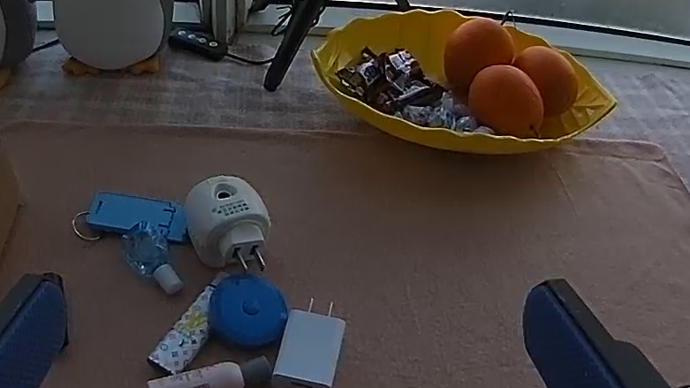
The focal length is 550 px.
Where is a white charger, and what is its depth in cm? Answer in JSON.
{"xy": [308, 355], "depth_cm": 29.1}
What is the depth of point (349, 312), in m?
0.339
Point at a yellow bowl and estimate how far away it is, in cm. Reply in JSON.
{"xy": [582, 124], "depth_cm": 47.7}
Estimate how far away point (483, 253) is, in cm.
38.1
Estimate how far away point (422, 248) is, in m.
0.384
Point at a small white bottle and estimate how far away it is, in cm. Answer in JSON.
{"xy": [207, 382], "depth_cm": 27.6}
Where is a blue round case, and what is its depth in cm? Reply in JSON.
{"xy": [251, 307], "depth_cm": 31.8}
